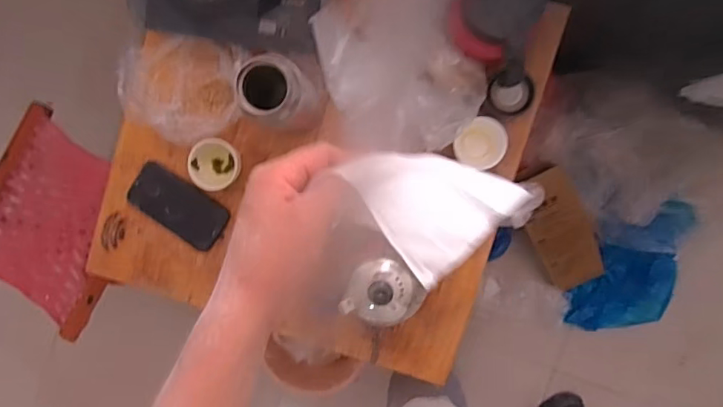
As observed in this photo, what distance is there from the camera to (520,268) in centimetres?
135.0

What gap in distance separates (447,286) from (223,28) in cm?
50.7

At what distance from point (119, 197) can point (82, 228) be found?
183mm

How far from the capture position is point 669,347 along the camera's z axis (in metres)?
1.360

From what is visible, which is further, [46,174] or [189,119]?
[46,174]

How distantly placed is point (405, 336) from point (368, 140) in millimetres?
307

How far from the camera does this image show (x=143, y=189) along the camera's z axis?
2.773 ft

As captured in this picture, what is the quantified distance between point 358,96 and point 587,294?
0.878 meters

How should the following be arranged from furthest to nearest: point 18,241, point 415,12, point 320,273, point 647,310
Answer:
1. point 647,310
2. point 18,241
3. point 320,273
4. point 415,12

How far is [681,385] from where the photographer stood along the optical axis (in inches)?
53.00

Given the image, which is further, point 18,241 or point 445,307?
point 18,241

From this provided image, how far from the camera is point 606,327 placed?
1370mm

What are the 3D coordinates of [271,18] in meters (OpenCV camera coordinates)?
(-0.128, -0.263, 0.769)

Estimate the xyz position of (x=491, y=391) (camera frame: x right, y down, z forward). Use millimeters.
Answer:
(338, 486, 1407)

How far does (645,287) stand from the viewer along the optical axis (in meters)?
1.319

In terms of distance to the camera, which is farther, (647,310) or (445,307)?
(647,310)

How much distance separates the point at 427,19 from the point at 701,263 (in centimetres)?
104.4

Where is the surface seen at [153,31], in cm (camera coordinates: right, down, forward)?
(-31.0, -25.6, 80.7)

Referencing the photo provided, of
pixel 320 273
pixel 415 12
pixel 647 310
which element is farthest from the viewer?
pixel 647 310

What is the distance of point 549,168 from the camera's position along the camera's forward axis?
1119mm

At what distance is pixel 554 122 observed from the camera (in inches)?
40.53

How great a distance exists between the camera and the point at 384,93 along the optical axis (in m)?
0.804

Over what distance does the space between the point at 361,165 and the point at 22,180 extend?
85.5 cm
